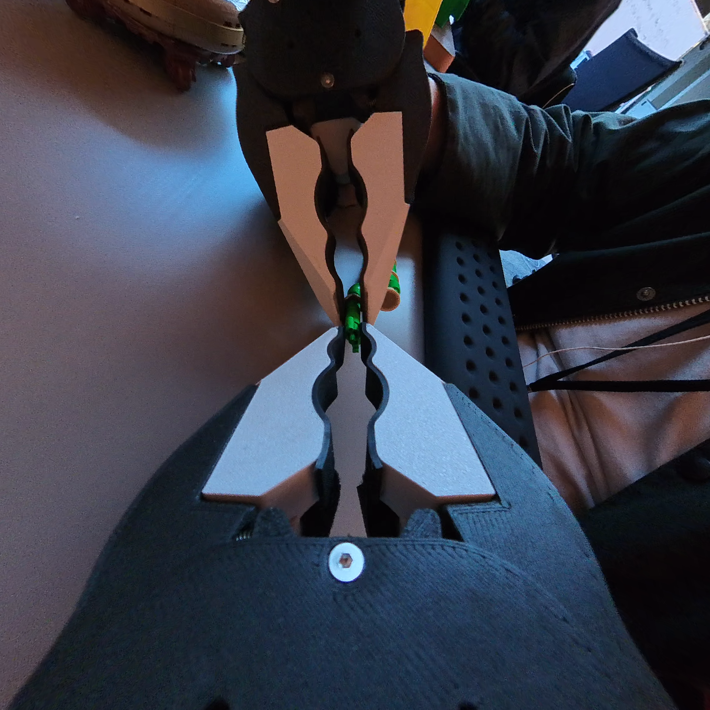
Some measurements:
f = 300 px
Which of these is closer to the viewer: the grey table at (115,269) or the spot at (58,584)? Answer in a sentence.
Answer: Between the grey table at (115,269) and the spot at (58,584), the lens is nearest to the spot at (58,584).
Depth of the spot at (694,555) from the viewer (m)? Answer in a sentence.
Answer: The spot at (694,555) sits 0.186 meters from the camera.
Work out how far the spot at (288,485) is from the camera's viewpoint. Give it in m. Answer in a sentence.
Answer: From the lens, the spot at (288,485) is about 0.067 meters away.
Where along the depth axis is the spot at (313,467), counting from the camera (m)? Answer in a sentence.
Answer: The spot at (313,467) sits 0.070 meters from the camera.
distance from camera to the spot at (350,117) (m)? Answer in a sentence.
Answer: Seen from the camera, the spot at (350,117) lies at a depth of 0.153 meters.
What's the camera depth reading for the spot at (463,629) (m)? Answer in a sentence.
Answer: Along the camera's viewing axis, the spot at (463,629) is 0.043 meters out.
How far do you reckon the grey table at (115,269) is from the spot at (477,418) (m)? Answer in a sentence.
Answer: Between the grey table at (115,269) and the spot at (477,418), the distance is 0.162 meters.
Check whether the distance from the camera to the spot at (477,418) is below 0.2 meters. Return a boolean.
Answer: True
